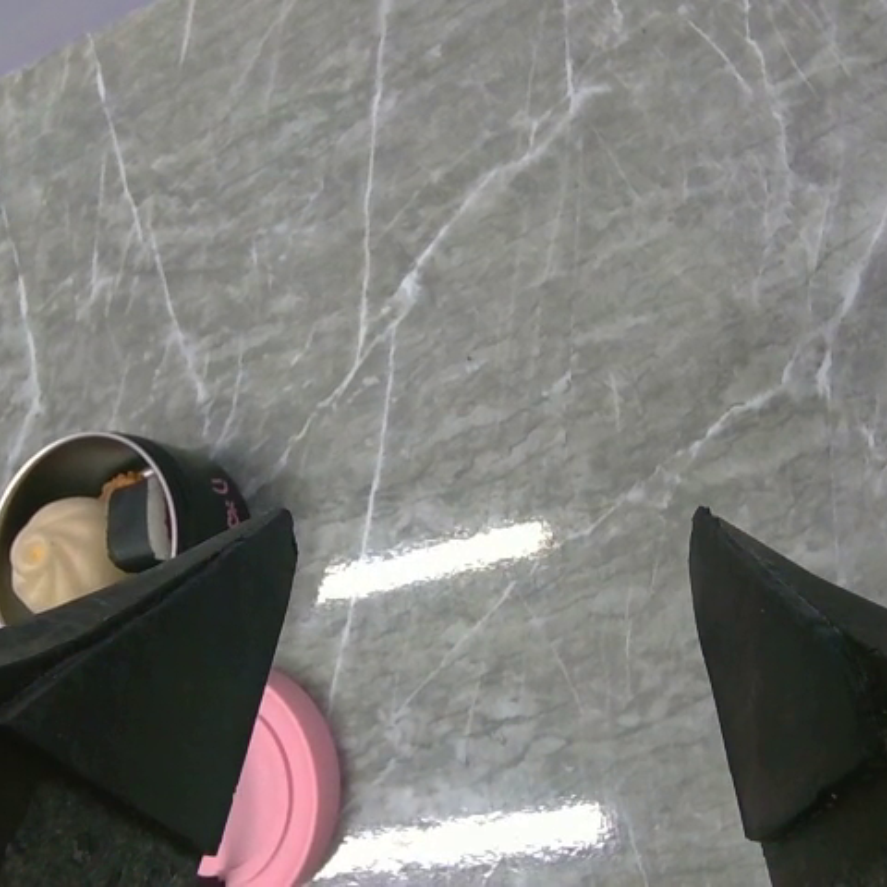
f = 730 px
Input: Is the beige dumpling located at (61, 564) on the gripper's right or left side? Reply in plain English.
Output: Relative to my fingers, the beige dumpling located at (61, 564) is on my left.
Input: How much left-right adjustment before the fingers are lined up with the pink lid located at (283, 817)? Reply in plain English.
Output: The lateral move that lines the hand up with the pink lid located at (283, 817) is 10.5 centimetres left.
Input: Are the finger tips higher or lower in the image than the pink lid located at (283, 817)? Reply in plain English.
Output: The finger tips are higher in the image.
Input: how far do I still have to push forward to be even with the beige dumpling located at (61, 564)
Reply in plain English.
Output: Moving straight along its axis, the tool tip reaches the level of the beige dumpling located at (61, 564) after 8.5 centimetres.
